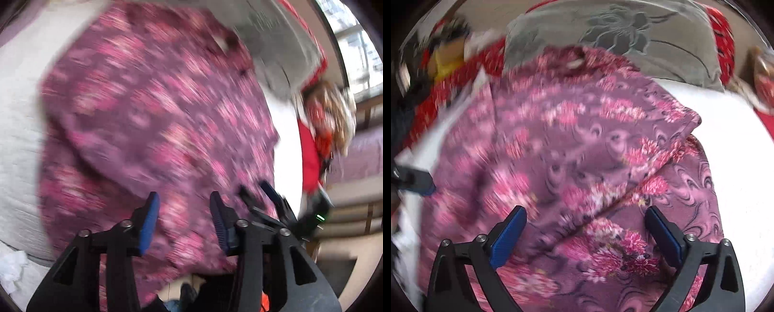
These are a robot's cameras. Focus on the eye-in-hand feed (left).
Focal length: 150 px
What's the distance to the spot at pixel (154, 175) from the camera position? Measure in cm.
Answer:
17.4 centimeters
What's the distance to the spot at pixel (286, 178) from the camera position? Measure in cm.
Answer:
37.7 centimeters
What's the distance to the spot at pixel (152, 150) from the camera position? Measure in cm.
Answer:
17.8 centimeters
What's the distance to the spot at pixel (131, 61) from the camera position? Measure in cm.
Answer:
18.6 centimeters
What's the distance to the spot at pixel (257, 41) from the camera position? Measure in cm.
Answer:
27.5 centimeters
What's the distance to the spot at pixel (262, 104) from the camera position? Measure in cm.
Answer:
35.0 centimeters
